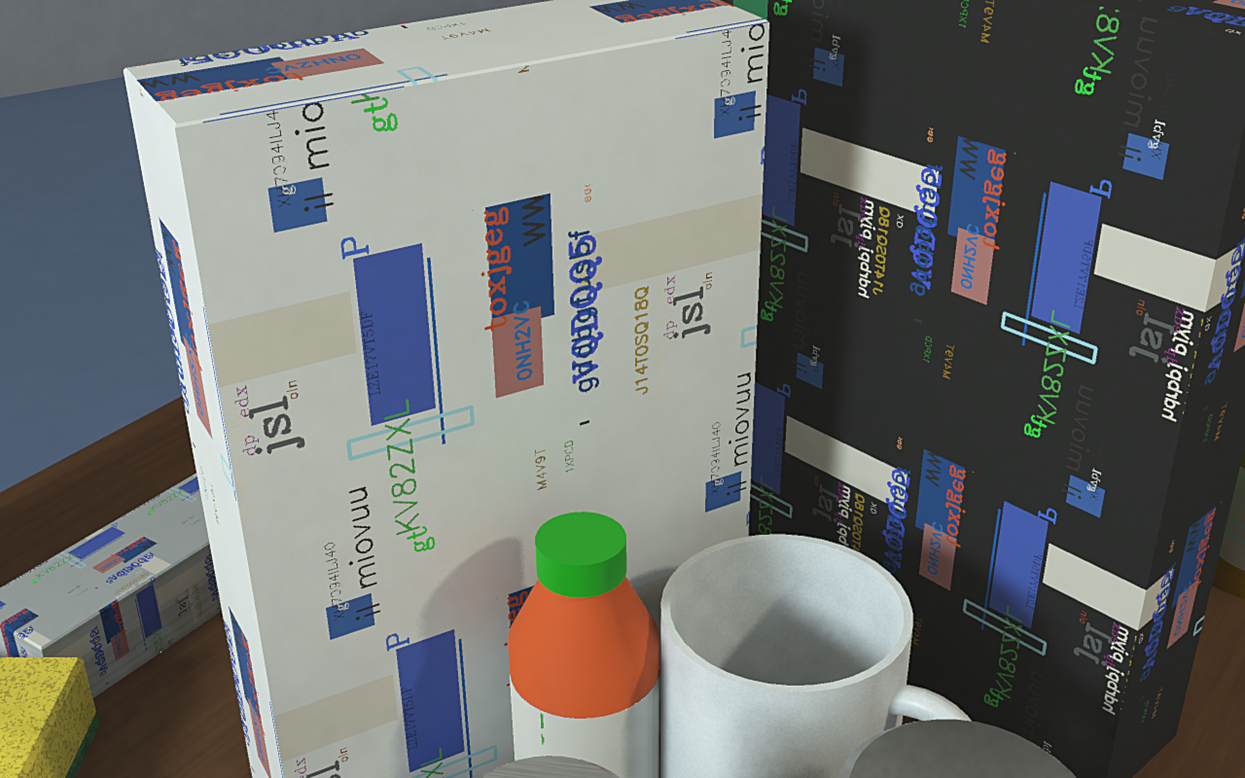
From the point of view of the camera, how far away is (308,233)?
1.389 feet

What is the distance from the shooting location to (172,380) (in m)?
2.479

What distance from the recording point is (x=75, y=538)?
0.717 m

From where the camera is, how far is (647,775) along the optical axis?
51.5 cm

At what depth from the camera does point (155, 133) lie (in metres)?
0.416

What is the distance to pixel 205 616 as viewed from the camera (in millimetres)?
658

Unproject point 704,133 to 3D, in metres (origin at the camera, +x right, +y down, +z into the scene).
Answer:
(0.027, -0.083, 0.478)

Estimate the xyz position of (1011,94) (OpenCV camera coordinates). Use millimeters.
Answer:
(126, -95, 476)

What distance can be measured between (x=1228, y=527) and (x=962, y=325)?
22.1cm

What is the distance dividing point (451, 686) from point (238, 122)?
22.5 centimetres

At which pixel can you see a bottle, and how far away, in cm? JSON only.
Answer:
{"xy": [586, 654], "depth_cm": 48.0}

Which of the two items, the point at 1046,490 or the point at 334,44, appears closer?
the point at 334,44

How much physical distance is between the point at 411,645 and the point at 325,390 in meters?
0.109

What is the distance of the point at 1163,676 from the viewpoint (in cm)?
55.3

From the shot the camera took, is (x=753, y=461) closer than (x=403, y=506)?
No

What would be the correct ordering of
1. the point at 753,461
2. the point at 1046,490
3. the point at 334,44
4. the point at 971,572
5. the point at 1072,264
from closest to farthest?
the point at 334,44 → the point at 1072,264 → the point at 1046,490 → the point at 971,572 → the point at 753,461

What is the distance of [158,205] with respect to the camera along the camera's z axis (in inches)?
17.36

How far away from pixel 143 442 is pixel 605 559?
0.409 meters
